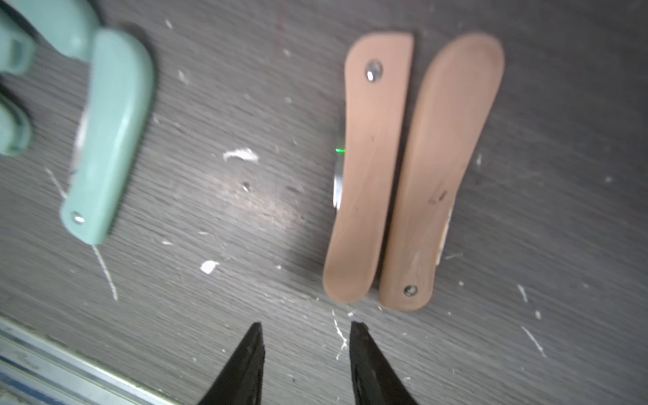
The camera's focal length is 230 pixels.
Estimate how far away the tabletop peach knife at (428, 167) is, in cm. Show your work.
Actual size ≈ 2.1 cm
Endpoints: (403, 159), (461, 178)
Apparent size = √((461 - 403)² + (178 - 159)²) = 61 px
Distance = focal length · actual size / apparent size = 230 · 2.1 / 61 = 7.9 cm
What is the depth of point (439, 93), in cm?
7.5
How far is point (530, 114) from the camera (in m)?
0.08
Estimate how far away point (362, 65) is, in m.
0.08
